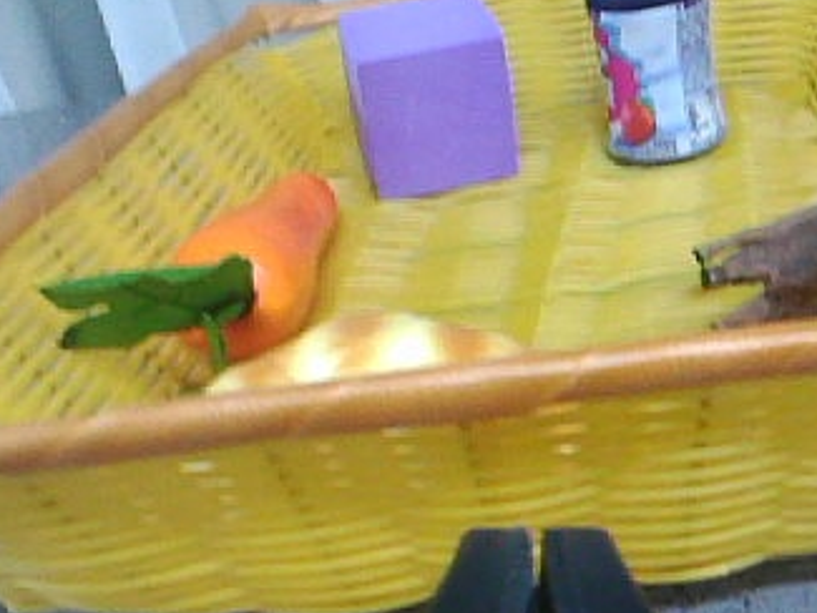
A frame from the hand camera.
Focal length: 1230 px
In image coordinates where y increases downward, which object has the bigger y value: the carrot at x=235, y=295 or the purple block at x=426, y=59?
The carrot.
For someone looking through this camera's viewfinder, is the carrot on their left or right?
Left.
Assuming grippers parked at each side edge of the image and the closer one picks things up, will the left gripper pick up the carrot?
Yes.
